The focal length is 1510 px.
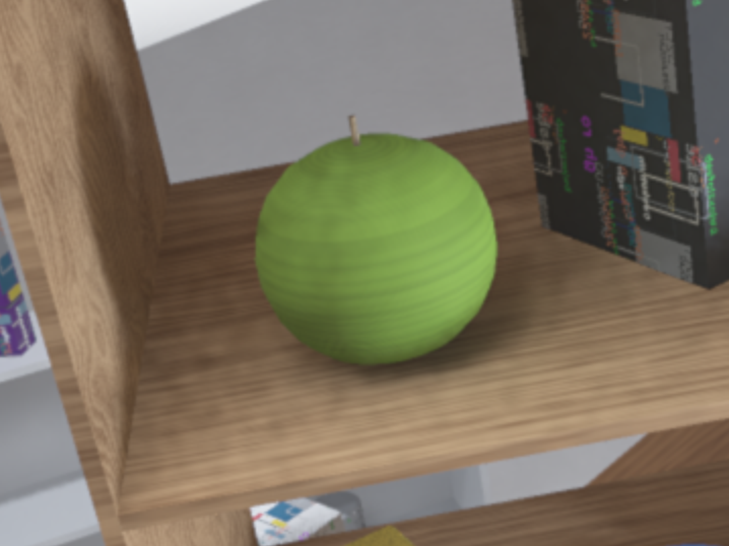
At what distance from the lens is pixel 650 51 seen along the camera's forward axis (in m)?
0.521

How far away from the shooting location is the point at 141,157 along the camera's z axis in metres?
0.666

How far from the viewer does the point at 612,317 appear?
53.5 centimetres

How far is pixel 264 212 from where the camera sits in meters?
0.516

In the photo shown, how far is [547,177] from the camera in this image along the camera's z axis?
60.1 centimetres

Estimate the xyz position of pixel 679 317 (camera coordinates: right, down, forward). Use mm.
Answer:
(111, 16, 526)

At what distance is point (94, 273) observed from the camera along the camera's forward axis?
510mm

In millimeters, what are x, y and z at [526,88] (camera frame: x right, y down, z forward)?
(64, -73, 592)

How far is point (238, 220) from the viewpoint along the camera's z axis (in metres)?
0.685

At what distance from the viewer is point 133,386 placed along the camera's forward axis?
0.541 metres

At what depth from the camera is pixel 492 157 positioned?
703 millimetres
